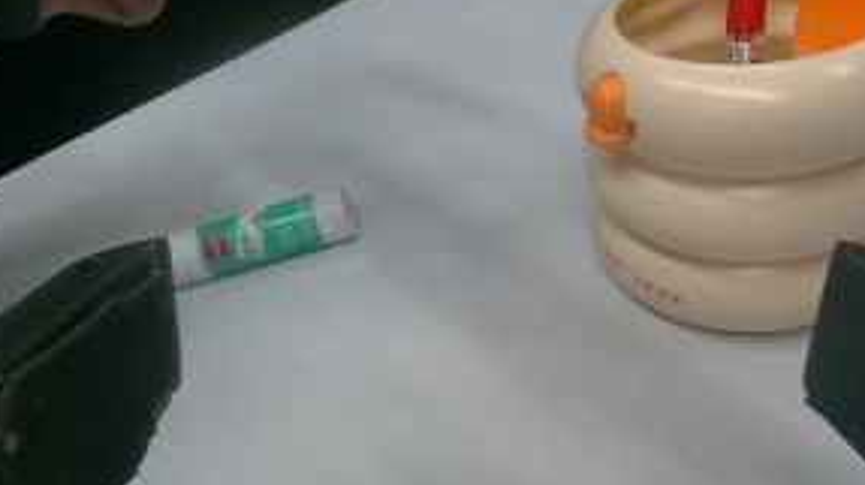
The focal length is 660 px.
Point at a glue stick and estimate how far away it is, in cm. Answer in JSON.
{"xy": [299, 224], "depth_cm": 30.0}
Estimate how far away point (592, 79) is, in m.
0.196
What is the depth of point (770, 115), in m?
0.164
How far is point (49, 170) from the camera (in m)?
0.458
